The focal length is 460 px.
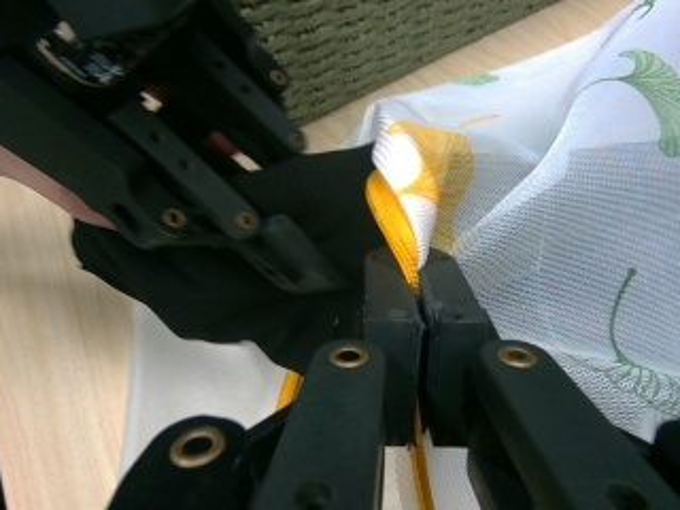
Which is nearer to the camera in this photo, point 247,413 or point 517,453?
point 517,453

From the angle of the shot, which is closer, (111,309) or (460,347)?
(460,347)

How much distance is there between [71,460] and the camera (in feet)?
0.70

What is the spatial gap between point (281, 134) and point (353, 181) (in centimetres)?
3.0

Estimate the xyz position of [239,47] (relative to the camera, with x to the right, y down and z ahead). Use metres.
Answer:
(-0.034, -0.070, 0.157)

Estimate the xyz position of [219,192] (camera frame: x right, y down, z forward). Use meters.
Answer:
(-0.035, -0.019, 0.139)

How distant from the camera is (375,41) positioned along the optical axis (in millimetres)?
280

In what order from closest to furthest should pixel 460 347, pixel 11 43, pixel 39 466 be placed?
pixel 460 347 → pixel 11 43 → pixel 39 466

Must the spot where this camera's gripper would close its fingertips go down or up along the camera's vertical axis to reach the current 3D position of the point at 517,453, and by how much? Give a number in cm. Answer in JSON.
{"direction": "down", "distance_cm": 1.9}

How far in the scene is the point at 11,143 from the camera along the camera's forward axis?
0.365ft

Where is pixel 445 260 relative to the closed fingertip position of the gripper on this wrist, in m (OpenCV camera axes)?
(0.011, -0.005, 0.000)

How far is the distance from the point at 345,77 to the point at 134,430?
0.23m

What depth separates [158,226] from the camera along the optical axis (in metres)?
0.13

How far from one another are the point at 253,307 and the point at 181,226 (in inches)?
2.24

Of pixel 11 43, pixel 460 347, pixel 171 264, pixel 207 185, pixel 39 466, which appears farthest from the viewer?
pixel 39 466

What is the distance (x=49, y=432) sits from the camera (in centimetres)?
22.0

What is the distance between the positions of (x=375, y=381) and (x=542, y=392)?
0.078 feet

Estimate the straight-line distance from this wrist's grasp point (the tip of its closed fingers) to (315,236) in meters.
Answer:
0.06

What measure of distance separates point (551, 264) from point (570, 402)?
14.3cm

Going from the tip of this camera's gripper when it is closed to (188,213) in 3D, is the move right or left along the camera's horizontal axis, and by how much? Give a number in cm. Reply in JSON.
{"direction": "left", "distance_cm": 5.8}

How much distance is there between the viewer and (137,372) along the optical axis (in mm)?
229

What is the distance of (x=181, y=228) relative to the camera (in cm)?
13.3

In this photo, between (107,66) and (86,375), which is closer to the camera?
(107,66)

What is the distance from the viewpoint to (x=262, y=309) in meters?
0.18

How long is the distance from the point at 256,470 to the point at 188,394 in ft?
0.56

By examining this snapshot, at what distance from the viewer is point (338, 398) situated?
0.06 metres

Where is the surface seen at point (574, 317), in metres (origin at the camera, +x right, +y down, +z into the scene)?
(0.103, 0.027, 0.196)
